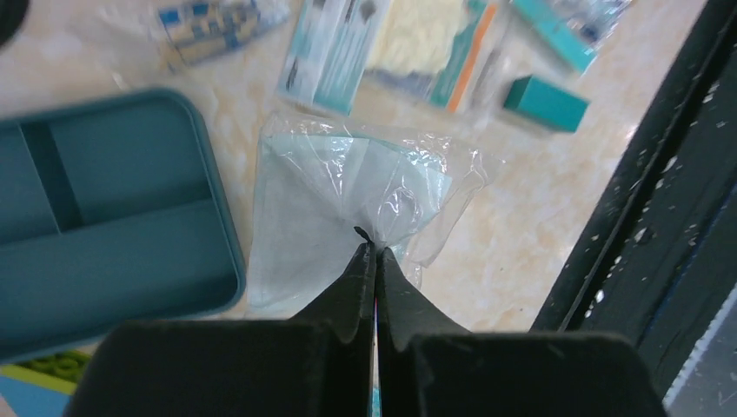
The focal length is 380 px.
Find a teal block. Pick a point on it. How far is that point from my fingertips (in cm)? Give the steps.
Where the fingertips would meet: at (374, 257), depth ≈ 14.9 cm
Teal block: at (538, 100), depth ≈ 26.6 cm
Forward = object depth − fingertip depth = 26.6 − 14.9 = 11.7 cm
Right of the fingertips ≈ 11.7 cm
Down from the fingertips ≈ -9.6 cm
Total distance = √(forward² + right² + down²) = √(11.7² + 11.7² + (-9.6)²) = 19.1 cm
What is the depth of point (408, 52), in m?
0.27
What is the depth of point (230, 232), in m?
0.26
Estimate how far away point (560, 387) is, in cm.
3.0
